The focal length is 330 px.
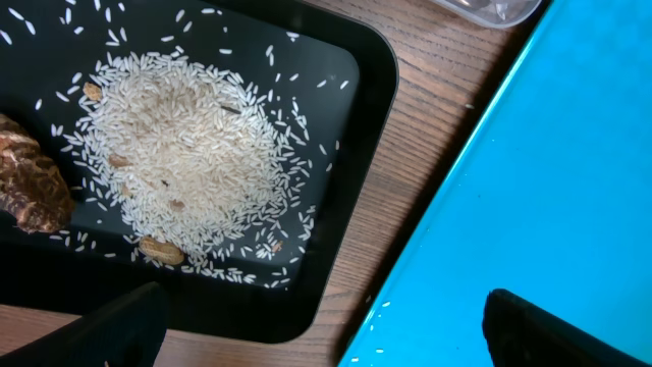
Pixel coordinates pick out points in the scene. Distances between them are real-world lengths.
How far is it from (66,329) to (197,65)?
14.5 centimetres

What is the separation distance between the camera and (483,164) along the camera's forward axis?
0.704 feet

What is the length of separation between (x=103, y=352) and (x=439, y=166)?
195 mm

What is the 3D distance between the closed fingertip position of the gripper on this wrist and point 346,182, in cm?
10.7

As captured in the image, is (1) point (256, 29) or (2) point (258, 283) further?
(2) point (258, 283)

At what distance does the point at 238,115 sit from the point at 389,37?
95mm

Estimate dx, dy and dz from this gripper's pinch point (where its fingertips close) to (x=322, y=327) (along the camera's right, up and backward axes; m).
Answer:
(-0.003, -0.076, -0.158)

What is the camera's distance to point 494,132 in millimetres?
207

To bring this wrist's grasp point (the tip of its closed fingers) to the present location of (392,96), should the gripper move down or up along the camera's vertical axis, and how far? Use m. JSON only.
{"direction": "up", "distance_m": 0.075}

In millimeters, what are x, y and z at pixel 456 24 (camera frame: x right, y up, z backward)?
(73, 90, -185)

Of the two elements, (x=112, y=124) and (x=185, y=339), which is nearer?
(x=112, y=124)

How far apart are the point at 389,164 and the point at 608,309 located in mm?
236

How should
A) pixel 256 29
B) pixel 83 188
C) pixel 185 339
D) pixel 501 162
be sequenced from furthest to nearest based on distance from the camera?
1. pixel 185 339
2. pixel 501 162
3. pixel 83 188
4. pixel 256 29

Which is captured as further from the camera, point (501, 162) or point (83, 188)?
point (501, 162)

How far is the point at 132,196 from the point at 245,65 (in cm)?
10.2

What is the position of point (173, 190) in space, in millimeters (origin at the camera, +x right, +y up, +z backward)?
(-91, -3, -196)

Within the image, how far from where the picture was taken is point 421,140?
208 millimetres

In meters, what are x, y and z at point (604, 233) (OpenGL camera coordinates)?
(0.208, -0.037, -0.245)

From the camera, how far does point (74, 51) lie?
168 millimetres

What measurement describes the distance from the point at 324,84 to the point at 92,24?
0.397 ft

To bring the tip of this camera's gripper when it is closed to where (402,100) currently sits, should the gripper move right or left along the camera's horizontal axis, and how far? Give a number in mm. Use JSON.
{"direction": "right", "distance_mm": 46}

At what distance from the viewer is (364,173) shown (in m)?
0.168

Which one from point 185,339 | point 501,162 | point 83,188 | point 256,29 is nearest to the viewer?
point 256,29

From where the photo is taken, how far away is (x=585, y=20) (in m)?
0.187

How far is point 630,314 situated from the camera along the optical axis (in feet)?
0.913

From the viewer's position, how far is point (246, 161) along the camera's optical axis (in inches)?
7.68

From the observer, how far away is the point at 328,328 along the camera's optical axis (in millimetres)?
255
